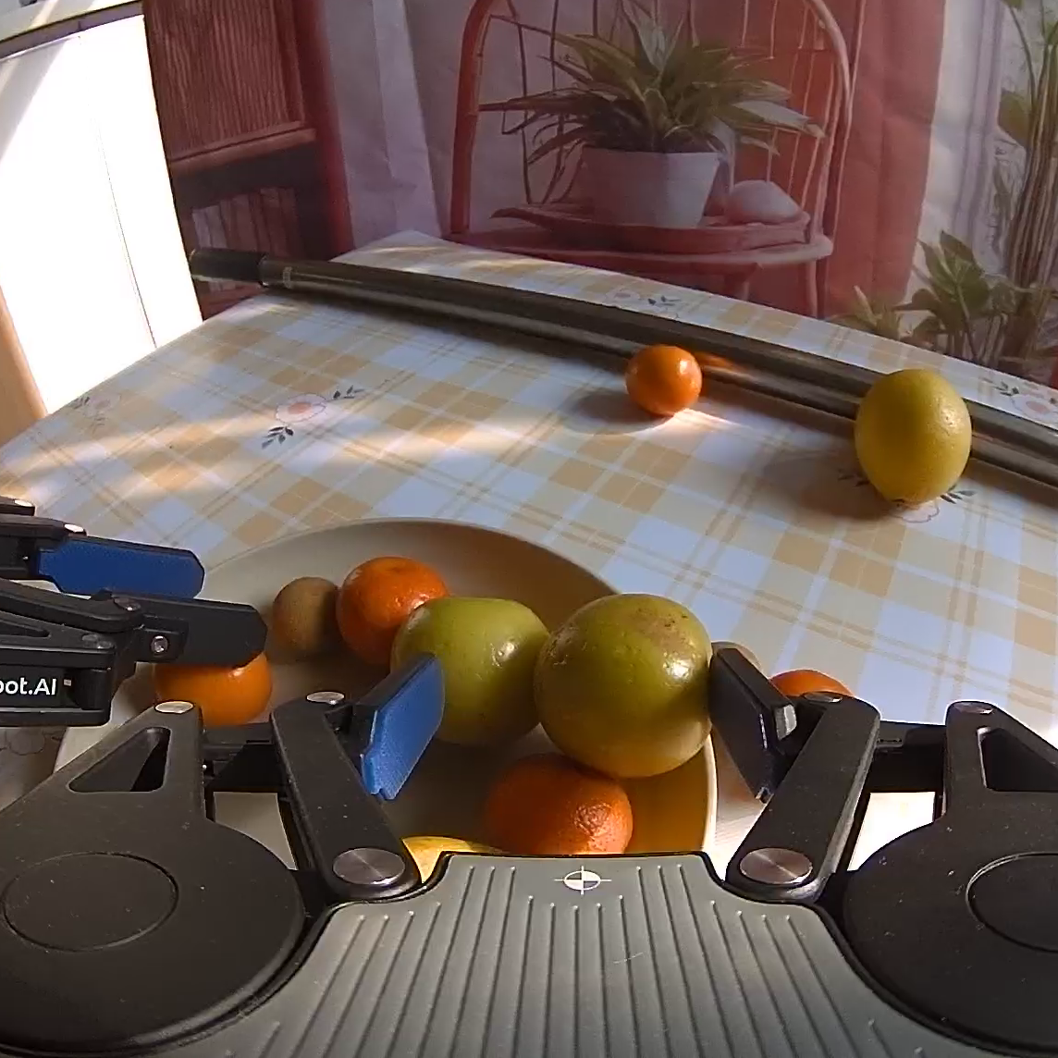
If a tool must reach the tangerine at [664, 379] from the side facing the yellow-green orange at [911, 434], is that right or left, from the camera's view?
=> Right
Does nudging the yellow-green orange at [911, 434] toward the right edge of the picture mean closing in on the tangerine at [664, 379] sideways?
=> No
